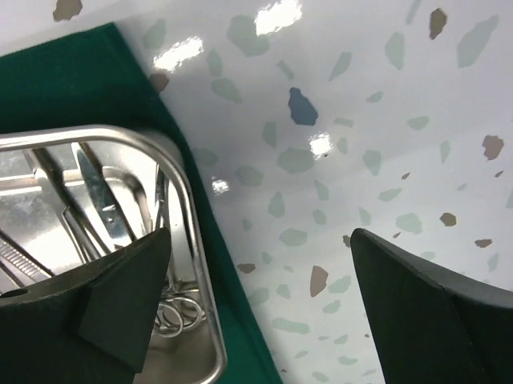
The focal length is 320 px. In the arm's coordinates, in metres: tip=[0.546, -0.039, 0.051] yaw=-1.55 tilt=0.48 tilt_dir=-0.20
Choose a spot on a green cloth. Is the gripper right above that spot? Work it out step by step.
Green cloth: at (78, 79)
Where the gripper would land: (253, 203)
Error right in the image: about -0.079 m
Error up in the image: about 0.068 m
Image right, in the arm's axes = (cos(yaw), sin(yaw)) = (cos(-1.55), sin(-1.55)) = (0.021, -1.000)
Image up, in the arm's axes = (-sin(yaw), cos(yaw)) = (1.000, 0.021)
Move = error right * image right + error up * image up = -0.079 * (0.021, -1.000) + 0.068 * (1.000, 0.021) = (0.066, 0.080) m
Target = tip + move = (0.546, -0.039) + (0.066, 0.080) = (0.612, 0.041) m
Length of the move = sqrt(0.066^2 + 0.080^2) = 0.104 m
Lined up (within 0.02 m)? 0.104 >= 0.02, so no
